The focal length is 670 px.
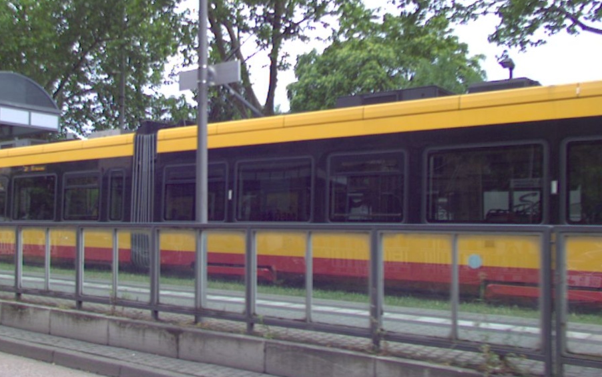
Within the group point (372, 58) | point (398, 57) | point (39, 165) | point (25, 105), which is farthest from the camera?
point (398, 57)

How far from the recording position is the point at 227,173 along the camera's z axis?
53.5 ft

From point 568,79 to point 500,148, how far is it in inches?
117

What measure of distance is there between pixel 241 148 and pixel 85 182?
8.33 m

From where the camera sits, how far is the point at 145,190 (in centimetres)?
1476

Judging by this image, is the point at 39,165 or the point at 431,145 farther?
the point at 39,165

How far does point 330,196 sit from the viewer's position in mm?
12052

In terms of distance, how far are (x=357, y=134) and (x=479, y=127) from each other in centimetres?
208

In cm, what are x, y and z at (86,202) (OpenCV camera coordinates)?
(-652, 41, 1956)

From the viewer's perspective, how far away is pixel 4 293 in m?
7.81

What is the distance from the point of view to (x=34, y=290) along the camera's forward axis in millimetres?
7919

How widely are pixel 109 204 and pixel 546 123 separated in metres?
9.53

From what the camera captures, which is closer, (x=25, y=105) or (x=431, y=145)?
(x=25, y=105)

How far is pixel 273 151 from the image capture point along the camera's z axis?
1285cm

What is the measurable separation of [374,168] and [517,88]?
8.46 ft

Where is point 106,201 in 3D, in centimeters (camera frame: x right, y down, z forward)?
(-463, 29, 1536)

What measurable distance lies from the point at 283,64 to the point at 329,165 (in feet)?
42.8

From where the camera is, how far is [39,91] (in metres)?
10.1

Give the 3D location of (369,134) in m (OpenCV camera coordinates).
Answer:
(1.15, -0.92, 11.79)

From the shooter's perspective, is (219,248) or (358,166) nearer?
(358,166)

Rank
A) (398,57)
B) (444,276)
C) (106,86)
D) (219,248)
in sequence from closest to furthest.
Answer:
1. (444,276)
2. (219,248)
3. (106,86)
4. (398,57)

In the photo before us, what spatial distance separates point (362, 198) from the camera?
1364 cm

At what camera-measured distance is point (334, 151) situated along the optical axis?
12.0 metres
